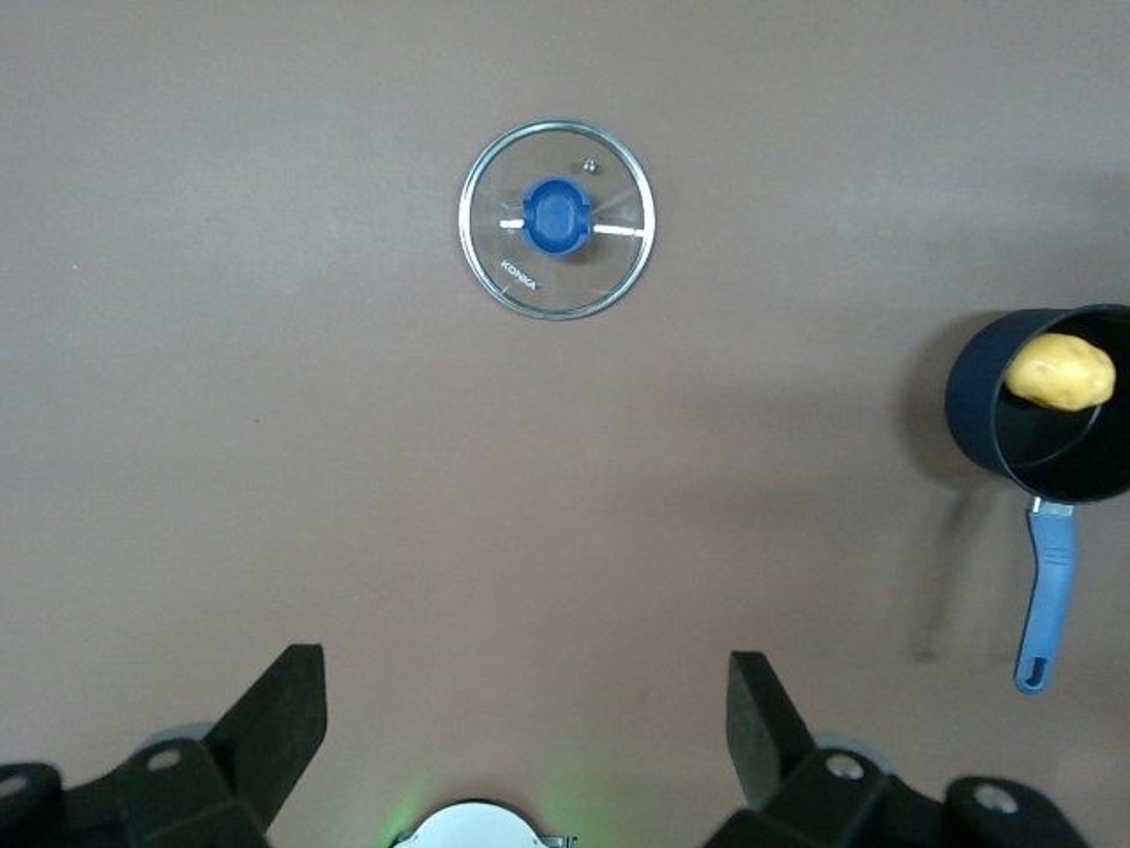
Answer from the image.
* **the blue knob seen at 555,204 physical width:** 5.3 cm
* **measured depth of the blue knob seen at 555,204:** 55.2 cm
